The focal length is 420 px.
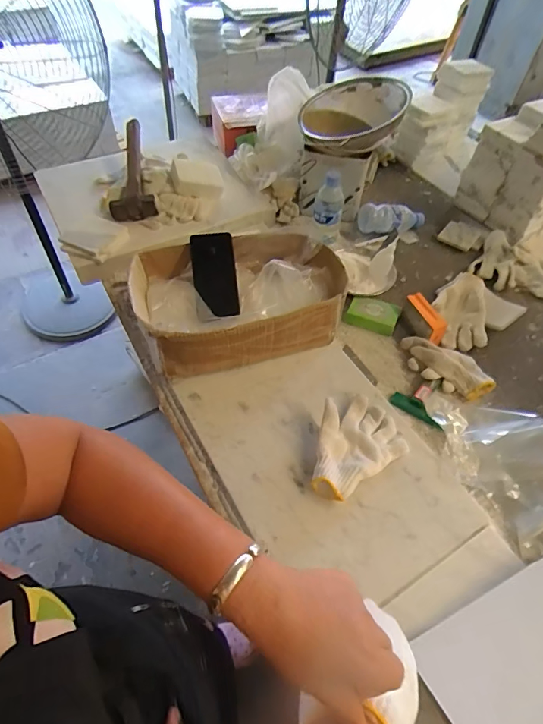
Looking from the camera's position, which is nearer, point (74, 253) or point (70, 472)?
point (70, 472)

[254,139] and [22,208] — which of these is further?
[22,208]

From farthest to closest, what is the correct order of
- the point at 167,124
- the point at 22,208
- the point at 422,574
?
the point at 167,124 > the point at 22,208 > the point at 422,574

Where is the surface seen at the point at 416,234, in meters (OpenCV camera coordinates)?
(0.344, -0.302, 1.004)

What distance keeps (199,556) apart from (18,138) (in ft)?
5.604

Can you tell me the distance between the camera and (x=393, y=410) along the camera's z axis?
27.69 inches

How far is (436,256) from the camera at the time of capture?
3.091ft

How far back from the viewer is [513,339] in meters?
0.800

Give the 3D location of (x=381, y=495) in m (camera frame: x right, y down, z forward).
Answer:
(0.159, 0.194, 0.616)

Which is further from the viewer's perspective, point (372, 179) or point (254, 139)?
point (372, 179)

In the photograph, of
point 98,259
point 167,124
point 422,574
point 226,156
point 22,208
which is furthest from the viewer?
point 167,124

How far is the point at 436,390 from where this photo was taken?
0.723 m

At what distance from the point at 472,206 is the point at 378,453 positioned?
28.52 inches

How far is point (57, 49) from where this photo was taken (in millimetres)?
1380

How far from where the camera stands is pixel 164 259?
768 mm

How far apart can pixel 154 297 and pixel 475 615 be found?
0.671 metres

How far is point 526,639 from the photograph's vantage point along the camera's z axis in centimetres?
47.9

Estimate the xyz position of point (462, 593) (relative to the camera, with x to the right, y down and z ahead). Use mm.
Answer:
(243, 293, 538)

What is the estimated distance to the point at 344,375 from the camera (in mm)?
750

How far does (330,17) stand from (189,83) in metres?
0.798

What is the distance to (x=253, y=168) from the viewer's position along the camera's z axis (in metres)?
0.966

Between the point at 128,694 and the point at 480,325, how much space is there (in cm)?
76.4

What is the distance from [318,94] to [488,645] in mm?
1010
